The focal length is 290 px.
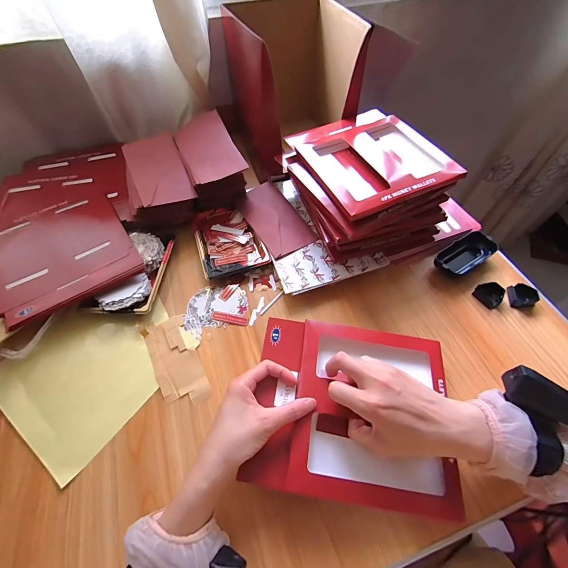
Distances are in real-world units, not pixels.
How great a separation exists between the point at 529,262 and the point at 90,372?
1.860m

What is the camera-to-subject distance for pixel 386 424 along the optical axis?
28.3cm

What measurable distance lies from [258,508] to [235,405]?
0.394 ft

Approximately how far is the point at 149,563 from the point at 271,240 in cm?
41.7

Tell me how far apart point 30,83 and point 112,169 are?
0.196m

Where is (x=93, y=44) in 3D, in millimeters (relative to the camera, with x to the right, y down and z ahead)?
(-332, -416, 508)

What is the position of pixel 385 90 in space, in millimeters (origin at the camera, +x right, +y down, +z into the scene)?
(264, -502, 758)

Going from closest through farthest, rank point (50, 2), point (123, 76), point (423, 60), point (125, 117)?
point (50, 2)
point (123, 76)
point (125, 117)
point (423, 60)

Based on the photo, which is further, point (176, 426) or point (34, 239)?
point (34, 239)

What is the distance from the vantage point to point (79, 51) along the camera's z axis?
509mm

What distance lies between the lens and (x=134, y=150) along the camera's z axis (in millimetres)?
554

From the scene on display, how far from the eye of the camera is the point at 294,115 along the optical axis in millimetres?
758

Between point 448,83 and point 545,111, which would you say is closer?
point 545,111

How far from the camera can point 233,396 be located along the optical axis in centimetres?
32.6

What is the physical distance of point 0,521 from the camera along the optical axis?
32.4 centimetres

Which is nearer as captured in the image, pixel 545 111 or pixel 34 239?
pixel 34 239

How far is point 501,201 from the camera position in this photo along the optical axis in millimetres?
1279

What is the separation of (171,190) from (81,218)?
6.88 inches

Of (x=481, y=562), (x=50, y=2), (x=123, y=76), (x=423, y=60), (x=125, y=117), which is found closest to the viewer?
(x=481, y=562)

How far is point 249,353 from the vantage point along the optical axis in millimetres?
428

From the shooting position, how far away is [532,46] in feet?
3.019

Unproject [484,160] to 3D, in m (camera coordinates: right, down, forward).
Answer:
(0.845, -0.522, 1.233)

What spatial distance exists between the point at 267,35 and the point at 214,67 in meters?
0.138
